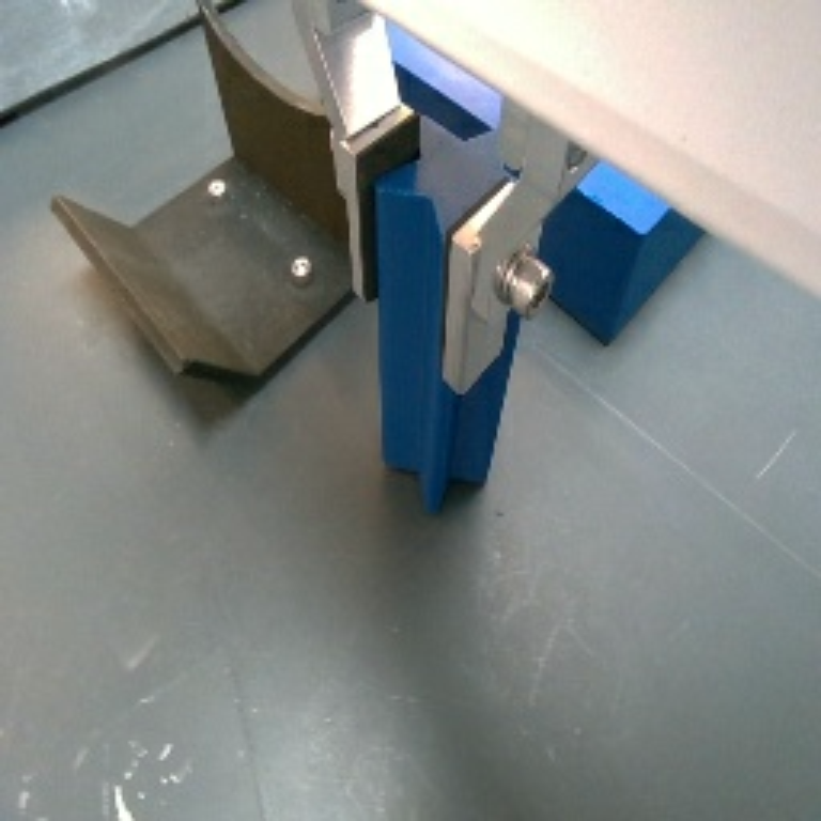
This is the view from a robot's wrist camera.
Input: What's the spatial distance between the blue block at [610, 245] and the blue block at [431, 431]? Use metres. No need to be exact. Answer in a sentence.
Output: Between the blue block at [610, 245] and the blue block at [431, 431], the distance is 0.10 m.
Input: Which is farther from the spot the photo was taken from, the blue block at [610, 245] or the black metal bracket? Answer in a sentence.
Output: Looking at the blue block at [610, 245] and the black metal bracket, the one further back is the black metal bracket.
